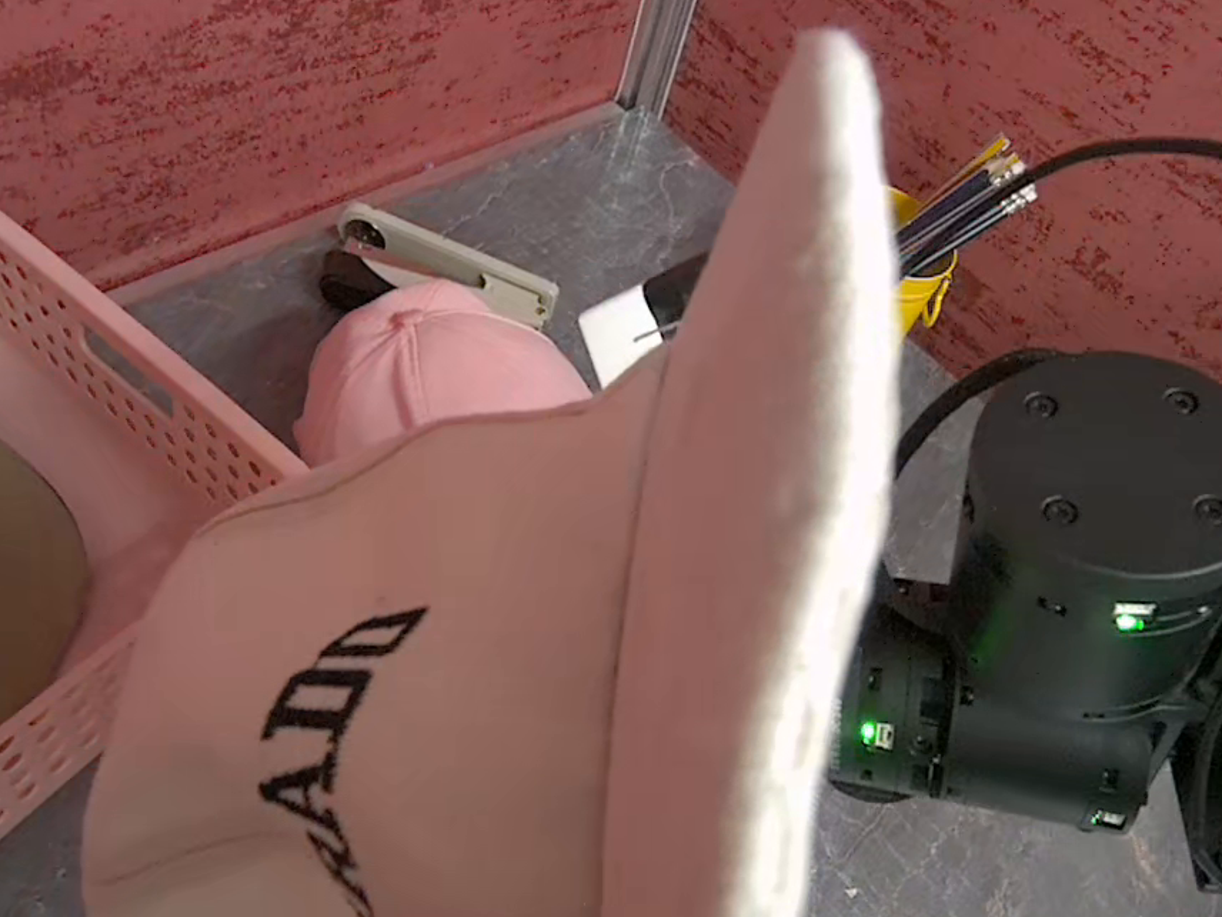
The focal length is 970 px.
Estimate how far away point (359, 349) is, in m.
0.49
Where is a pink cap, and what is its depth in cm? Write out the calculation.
Pixel: (420, 359)
Edge pixels: (309, 389), (540, 333)
Apparent size = sqrt((540 - 309)^2 + (389 - 333)^2) = 238 px
Physical size: about 12.4 cm
Distance from the camera = focal length * physical size / apparent size = 970 * 12.4 / 238 = 50.5 cm
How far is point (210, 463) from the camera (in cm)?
48.8
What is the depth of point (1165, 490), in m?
0.20
